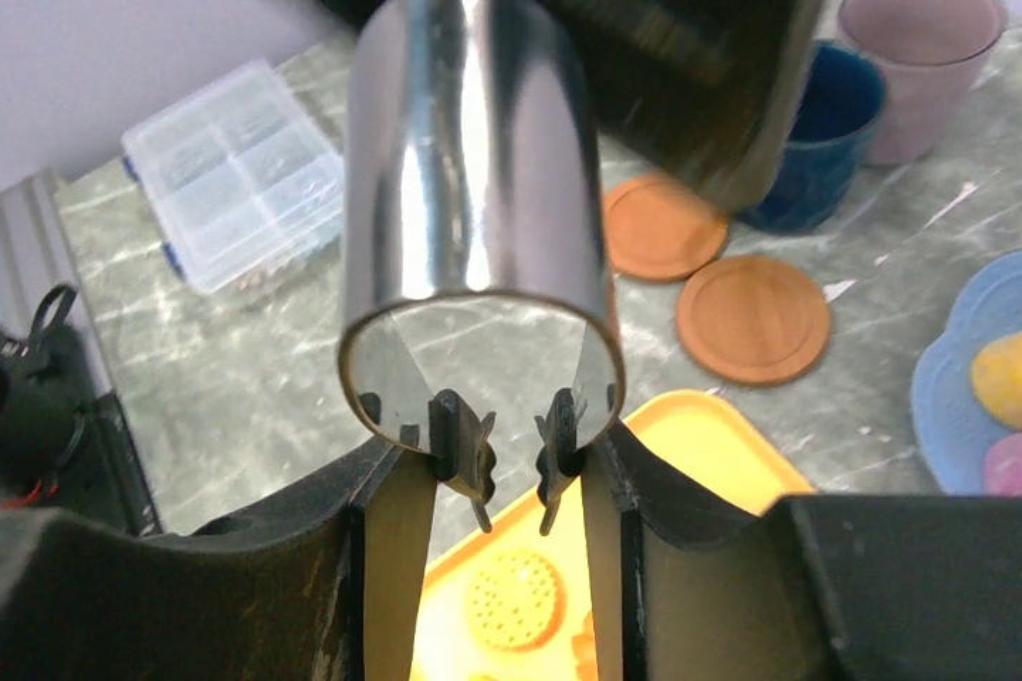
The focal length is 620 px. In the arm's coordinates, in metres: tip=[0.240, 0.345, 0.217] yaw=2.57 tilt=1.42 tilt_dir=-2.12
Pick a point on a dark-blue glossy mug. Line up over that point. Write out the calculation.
Dark-blue glossy mug: pixel (841, 107)
Where the gripper would land: (512, 415)
Error right in the image ≈ 0.173 m
Error up in the image ≈ 0.259 m
Image right, in the arm's axes = (cos(yaw), sin(yaw)) = (cos(2.57), sin(2.57)) = (-0.841, 0.541)
Image up, in the arm's axes = (-sin(yaw), cos(yaw)) = (-0.541, -0.841)
Move = error right × image right + error up × image up = 0.173 × (-0.841, 0.541) + 0.259 × (-0.541, -0.841) = (-0.286, -0.124) m
Goal = tip + move = (0.240, 0.345) + (-0.286, -0.124) = (-0.046, 0.221) m
Length of the move = √((-0.286)² + (-0.124)²) = 0.312 m
Lined up before the move (within 0.02 m)? 0.312 ≥ 0.02, so no
